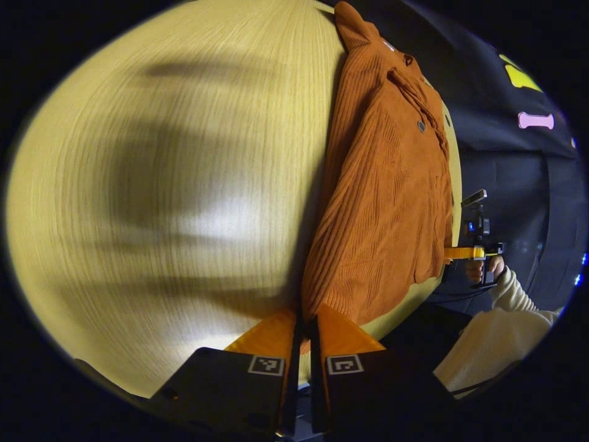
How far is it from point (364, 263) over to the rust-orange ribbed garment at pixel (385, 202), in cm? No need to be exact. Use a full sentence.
Point (364, 263) and the rust-orange ribbed garment at pixel (385, 202) sit about 7 cm from each other.
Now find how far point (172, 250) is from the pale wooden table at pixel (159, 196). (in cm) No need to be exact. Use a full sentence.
From the pale wooden table at pixel (159, 196) to point (172, 250) it is 3 cm.
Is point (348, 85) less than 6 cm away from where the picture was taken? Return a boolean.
false
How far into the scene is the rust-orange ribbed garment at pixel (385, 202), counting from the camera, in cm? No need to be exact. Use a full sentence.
The z-distance from the camera to the rust-orange ribbed garment at pixel (385, 202) is 17 cm.
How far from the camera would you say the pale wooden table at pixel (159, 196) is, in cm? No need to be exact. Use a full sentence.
The range from the camera to the pale wooden table at pixel (159, 196) is 8 cm.
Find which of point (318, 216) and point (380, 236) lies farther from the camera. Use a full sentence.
Of point (318, 216) and point (380, 236), the camera is farther from point (380, 236).
